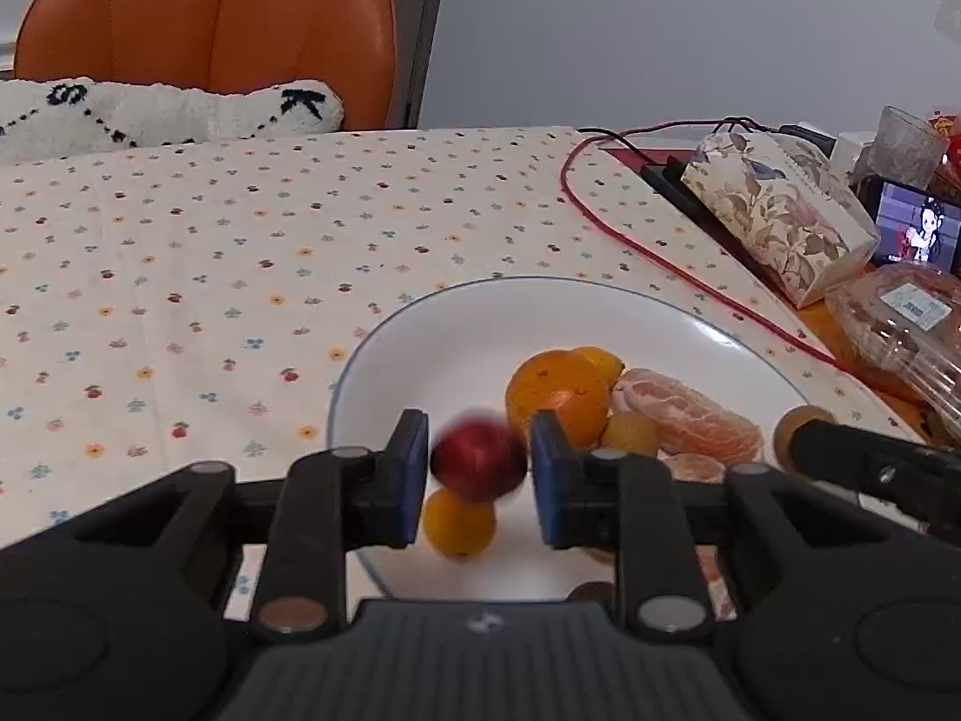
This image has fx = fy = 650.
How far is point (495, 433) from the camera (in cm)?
14.8
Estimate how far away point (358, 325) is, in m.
0.310
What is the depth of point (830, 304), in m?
0.360
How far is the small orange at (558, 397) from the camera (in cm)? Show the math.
True size ≈ 4.0 cm
Opposite edges: (506, 389), (608, 406)
Size in pixels = sqrt((608 - 506)^2 + (406 - 389)^2) = 103 px
Distance from the camera = focal length * true size / size in pixels = 650 * 4.0 / 103 = 25.2 cm
